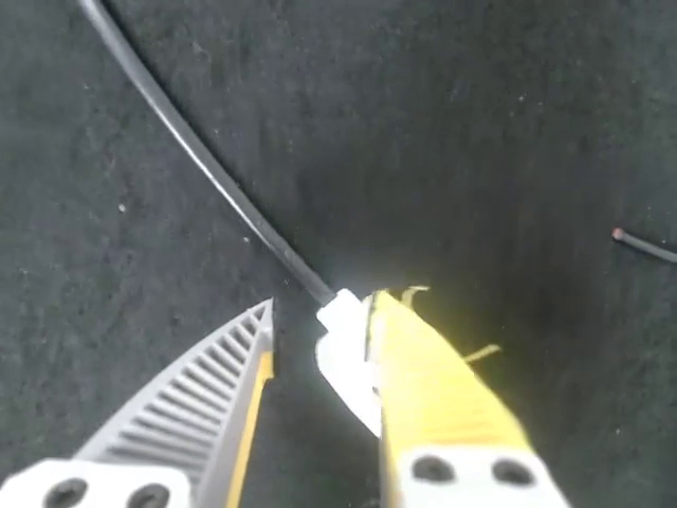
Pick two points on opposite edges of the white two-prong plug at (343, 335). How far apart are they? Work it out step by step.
Actual size ≈ 3.6 cm
Edges: (340, 290), (350, 409)
Size in pixels = √((350 − 340)² + (409 − 290)²) = 119 px
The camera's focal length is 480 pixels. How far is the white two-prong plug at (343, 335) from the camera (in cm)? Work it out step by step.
Depth = focal length × actual size ÷ size in pixels = 480 × 3.6 ÷ 119 = 14.5 cm
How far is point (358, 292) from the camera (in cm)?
13.5
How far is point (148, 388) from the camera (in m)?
0.09
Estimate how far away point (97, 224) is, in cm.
12.2
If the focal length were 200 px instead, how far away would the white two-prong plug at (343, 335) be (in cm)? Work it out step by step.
Depth = focal length × actual size ÷ size in pixels = 200 × 3.6 ÷ 119 = 6.1 cm
